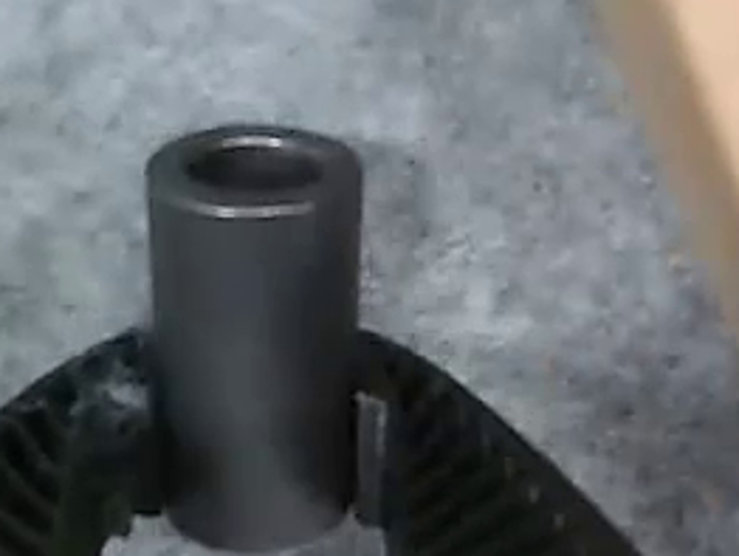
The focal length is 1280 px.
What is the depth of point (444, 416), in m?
0.115
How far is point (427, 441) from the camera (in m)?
0.113
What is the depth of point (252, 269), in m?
0.102
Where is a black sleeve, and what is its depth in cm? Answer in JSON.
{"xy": [255, 323], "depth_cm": 10.5}
